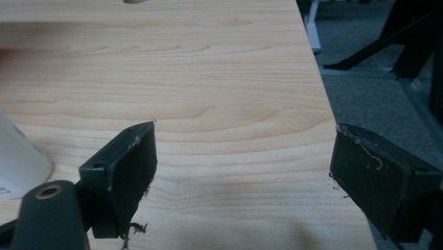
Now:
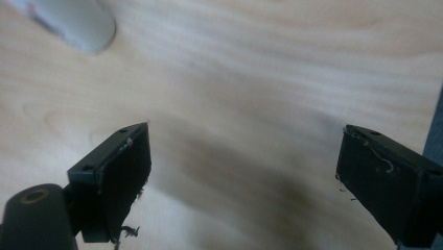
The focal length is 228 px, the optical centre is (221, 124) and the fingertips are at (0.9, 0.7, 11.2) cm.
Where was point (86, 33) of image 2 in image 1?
[20, 175]
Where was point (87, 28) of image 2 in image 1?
[21, 170]
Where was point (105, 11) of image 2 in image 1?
[43, 156]
